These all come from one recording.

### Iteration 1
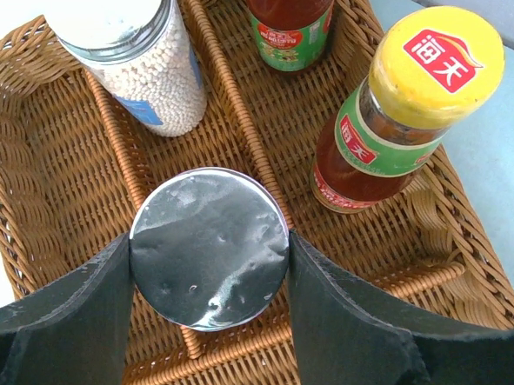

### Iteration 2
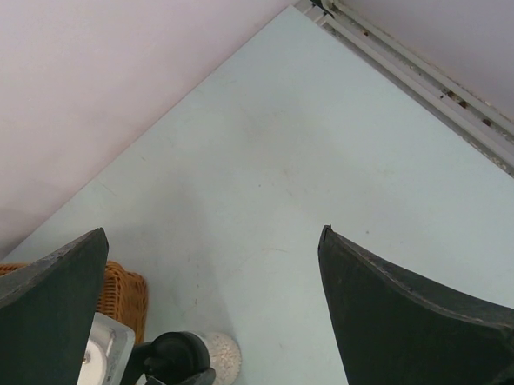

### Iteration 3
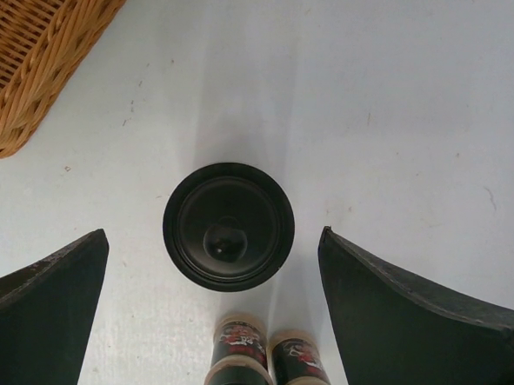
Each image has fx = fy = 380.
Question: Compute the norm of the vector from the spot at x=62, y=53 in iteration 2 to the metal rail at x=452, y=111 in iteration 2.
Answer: 49.7 centimetres

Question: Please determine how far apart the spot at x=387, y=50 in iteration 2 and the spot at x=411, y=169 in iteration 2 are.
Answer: 20.9 centimetres

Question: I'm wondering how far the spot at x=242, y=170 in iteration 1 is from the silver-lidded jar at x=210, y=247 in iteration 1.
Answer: 17.7 centimetres

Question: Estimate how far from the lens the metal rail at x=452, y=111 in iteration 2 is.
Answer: 46.9 centimetres

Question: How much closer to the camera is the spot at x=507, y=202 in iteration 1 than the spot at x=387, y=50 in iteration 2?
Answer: 25.8 centimetres

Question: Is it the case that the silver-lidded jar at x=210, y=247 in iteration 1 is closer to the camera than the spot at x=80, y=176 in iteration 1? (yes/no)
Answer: yes

